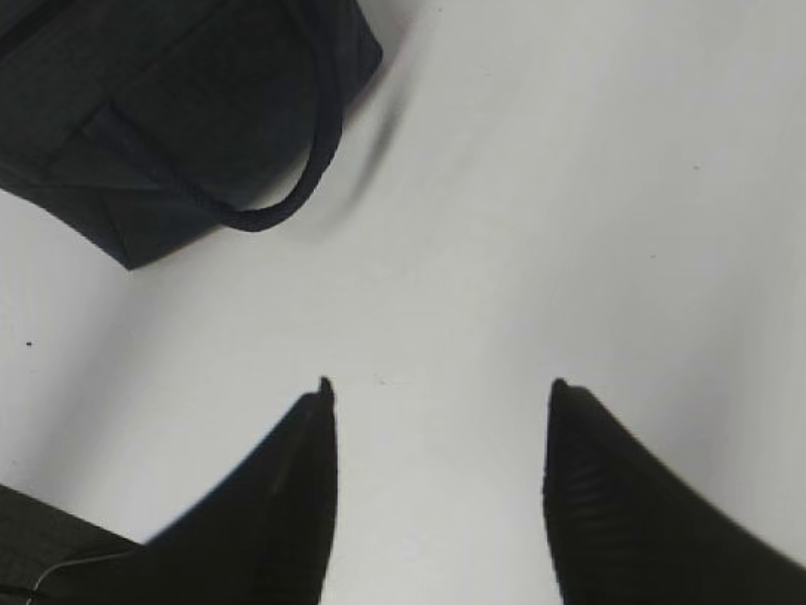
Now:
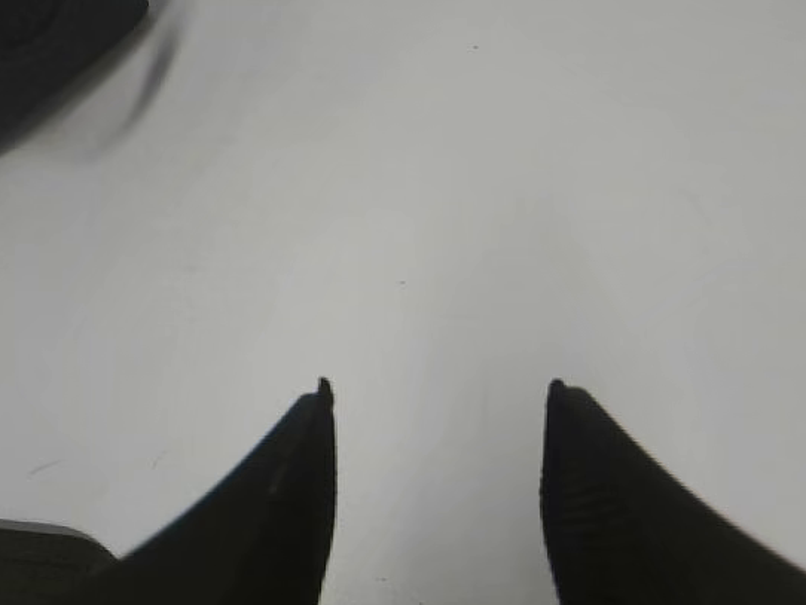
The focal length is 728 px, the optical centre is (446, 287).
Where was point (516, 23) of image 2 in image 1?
[742, 155]
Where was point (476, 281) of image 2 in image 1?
hidden
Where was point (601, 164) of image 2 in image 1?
[779, 359]
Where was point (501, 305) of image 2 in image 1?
hidden
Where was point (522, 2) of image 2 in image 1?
[756, 127]
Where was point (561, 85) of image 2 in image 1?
[766, 250]
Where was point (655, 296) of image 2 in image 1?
[785, 524]
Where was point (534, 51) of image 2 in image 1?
[750, 198]
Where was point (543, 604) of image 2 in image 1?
out of view
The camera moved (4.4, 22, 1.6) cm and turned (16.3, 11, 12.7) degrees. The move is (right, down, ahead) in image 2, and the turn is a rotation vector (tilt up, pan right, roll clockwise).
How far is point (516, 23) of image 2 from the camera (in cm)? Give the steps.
Match in image 1: (742, 155)
Lens distortion: small
Corrected for the turn = (742, 155) rotated by (-16.3, -11, -12.7) degrees = (574, 322)
Disparity in y = 322 - 23 = 299 px
Pixels from centre = 322 - 287 = 35 px
Depth = (focal length * move down - pixels from centre * move ahead) / disparity = (728 * 22 - 35 * 1.6) / 299 = (16016 - 56) / 299 = 15960 / 299 = 53.4 cm
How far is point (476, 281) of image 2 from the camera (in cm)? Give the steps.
Match in image 1: hidden, so can't triangulate
Depth by eye ≈ 40.6 cm
